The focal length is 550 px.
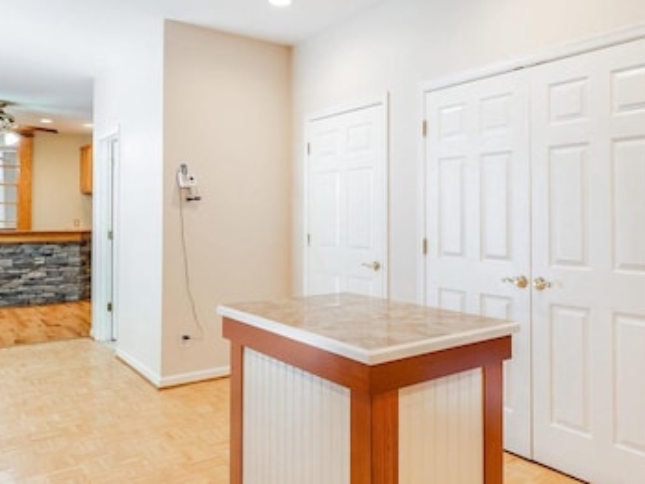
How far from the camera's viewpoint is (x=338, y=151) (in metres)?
4.16

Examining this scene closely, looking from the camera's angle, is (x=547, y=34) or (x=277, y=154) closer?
(x=547, y=34)

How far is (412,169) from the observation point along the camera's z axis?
349cm

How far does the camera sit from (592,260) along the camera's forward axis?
249 cm

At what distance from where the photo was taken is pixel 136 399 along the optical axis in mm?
4013

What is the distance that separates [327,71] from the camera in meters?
4.28

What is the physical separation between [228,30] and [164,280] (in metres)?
2.03

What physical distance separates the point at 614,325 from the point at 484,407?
1.08m

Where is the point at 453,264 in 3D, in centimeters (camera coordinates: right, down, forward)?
(78, 13, 320)

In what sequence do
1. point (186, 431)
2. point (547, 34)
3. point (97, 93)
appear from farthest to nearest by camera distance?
point (97, 93)
point (186, 431)
point (547, 34)

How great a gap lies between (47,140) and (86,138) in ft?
1.96

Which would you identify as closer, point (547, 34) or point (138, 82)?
point (547, 34)

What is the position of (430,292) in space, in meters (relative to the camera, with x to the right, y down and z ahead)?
(0.68, 0.30, 3.36)

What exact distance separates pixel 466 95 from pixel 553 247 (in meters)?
1.03

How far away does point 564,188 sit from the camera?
2.59m

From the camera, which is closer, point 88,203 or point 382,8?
point 382,8

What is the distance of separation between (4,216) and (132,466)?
791 centimetres

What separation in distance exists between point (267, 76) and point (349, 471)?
3.74 metres

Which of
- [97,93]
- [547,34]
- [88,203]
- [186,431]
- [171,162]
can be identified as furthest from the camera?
[88,203]

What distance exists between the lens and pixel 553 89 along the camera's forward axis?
2.61 metres

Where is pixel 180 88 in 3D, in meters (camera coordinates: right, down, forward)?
(-1.08, -1.19, 4.22)

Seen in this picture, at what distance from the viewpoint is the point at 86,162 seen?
9.53 metres

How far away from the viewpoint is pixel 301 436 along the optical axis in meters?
1.78
